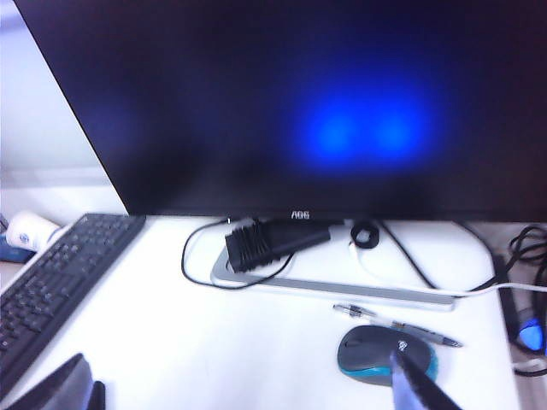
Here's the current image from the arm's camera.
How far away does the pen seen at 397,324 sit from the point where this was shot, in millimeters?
429 mm

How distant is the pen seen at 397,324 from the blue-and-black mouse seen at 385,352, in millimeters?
59 mm

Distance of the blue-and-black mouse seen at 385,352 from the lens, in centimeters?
37.8 cm

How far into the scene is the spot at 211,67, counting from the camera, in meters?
0.390 m

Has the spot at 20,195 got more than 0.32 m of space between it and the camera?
yes

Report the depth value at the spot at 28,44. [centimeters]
57.1 cm

